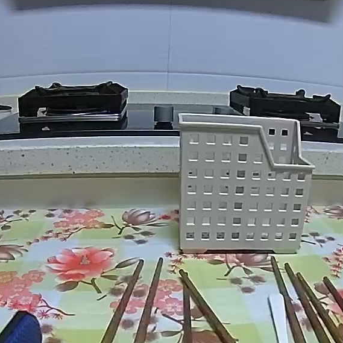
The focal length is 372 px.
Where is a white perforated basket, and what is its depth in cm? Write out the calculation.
Position in the image: (243, 181)
Edges: (181, 183), (311, 184)
Size in pixels = √((311 - 181)² + (184 - 183)²) = 130 px
Actual size ≈ 14.3 cm
Depth = focal length · actual size / size in pixels = 372 · 14.3 / 130 = 40.9 cm
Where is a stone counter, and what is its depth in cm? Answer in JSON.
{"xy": [77, 160], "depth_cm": 49.0}
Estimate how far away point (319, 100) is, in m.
0.75
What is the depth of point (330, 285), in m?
0.36
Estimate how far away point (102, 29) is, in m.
0.96
